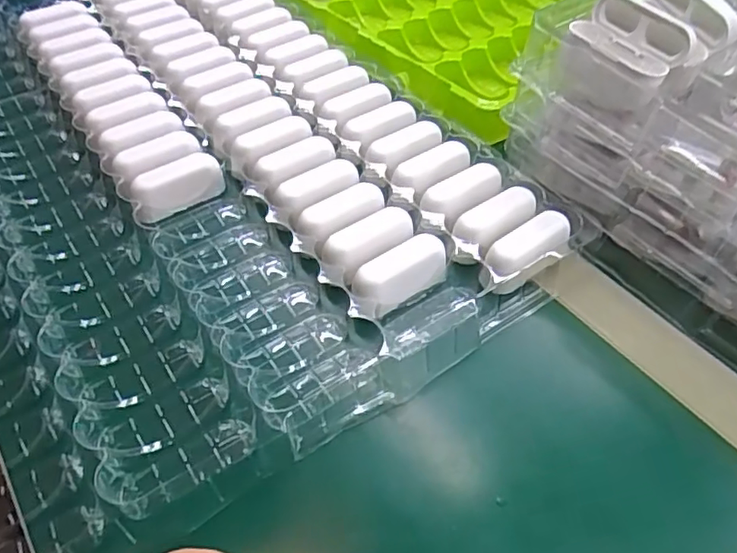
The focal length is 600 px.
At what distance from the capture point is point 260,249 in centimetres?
38.7

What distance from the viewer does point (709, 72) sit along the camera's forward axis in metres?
0.364

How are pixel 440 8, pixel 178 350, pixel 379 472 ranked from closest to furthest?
pixel 178 350, pixel 379 472, pixel 440 8

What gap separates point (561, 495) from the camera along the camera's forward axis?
403 millimetres

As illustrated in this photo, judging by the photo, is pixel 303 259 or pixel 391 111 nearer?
pixel 303 259

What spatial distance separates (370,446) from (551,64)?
28.0 centimetres

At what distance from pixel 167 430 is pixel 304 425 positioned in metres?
0.069

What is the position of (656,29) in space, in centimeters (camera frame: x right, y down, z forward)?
(16.3, -14.0, 33.7)

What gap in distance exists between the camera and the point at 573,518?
1.324 ft

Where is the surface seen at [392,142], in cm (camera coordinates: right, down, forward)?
(1.7, -9.4, 41.7)

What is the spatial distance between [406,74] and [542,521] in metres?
0.362

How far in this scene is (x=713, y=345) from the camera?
1.120 ft

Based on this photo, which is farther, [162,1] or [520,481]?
[162,1]

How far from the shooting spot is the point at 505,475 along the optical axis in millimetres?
414

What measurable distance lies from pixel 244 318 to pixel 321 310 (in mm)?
46

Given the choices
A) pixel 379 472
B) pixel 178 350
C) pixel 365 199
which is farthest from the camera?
pixel 379 472

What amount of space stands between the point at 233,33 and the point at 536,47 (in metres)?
0.282

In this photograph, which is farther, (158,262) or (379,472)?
(379,472)

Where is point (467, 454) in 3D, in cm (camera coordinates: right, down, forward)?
(6.9, 12.5, 41.6)

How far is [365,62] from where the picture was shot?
0.491 metres

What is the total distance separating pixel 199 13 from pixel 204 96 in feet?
0.542

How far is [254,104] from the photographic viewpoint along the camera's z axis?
1.456 ft

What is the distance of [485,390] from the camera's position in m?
0.393
